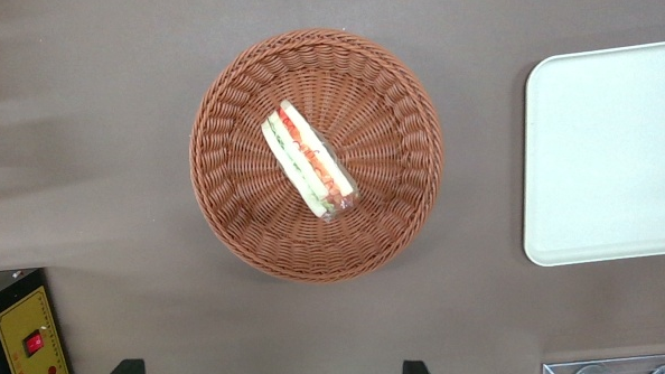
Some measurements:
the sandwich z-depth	461 mm.
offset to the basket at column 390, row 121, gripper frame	Right by 112 mm, up by 118 mm, forward by 386 mm.
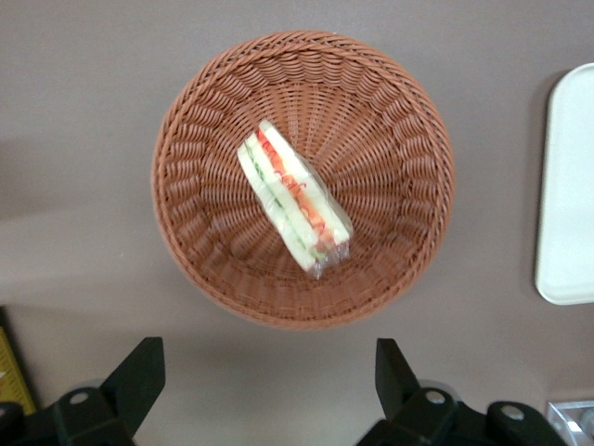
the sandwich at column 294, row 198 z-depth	307 mm.
